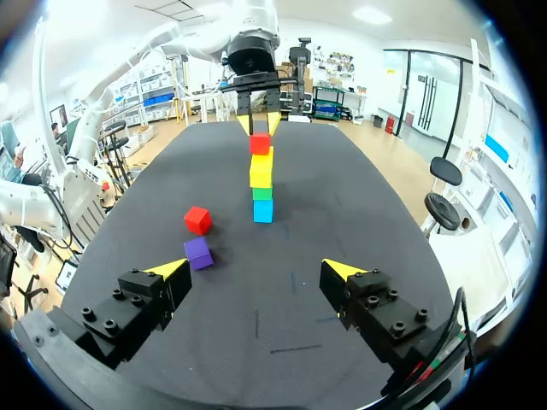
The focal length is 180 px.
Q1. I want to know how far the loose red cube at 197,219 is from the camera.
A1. 25.9 centimetres.

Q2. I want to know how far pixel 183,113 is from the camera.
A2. 351.0 centimetres.

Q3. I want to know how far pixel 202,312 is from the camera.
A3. 17.8 centimetres.

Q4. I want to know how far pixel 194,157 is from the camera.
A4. 48.0 centimetres.

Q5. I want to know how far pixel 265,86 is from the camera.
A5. 26.7 centimetres.

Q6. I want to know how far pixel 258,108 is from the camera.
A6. 371.8 centimetres.

